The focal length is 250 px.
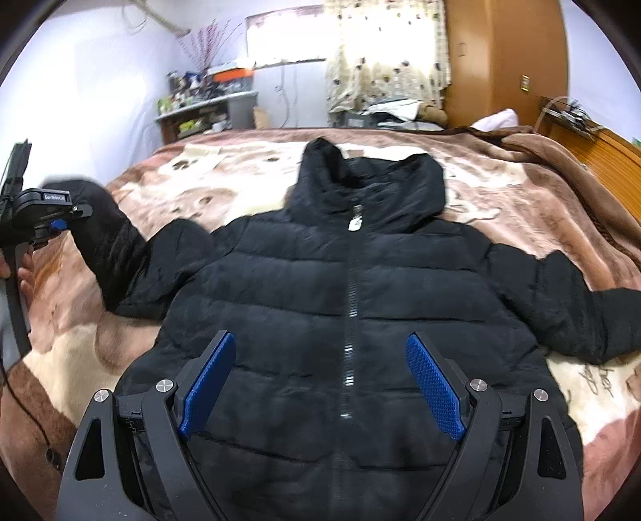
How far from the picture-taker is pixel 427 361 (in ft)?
0.295

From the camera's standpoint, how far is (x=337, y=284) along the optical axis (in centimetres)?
28.3

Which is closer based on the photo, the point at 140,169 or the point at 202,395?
the point at 202,395

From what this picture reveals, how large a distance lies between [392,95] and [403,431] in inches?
77.05

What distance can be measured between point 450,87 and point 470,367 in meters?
1.805

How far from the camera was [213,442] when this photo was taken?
0.154 meters

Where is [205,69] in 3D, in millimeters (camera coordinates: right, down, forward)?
(-919, -1617, 1358)

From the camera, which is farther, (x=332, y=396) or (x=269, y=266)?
(x=269, y=266)

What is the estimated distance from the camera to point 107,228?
0.242 metres

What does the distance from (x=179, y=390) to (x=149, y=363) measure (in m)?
0.199

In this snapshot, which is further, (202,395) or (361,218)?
(361,218)

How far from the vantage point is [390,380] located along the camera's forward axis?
203mm

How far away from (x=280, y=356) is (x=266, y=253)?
0.480ft

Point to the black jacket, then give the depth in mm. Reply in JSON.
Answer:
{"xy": [344, 320], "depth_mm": 254}

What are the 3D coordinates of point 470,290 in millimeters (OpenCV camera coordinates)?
(184, 25, 263)

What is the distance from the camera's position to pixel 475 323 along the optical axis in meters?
0.234

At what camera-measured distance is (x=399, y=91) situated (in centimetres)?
141.7

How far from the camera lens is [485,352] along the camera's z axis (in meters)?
0.205

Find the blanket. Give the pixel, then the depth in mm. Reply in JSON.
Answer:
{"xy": [521, 192], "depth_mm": 498}
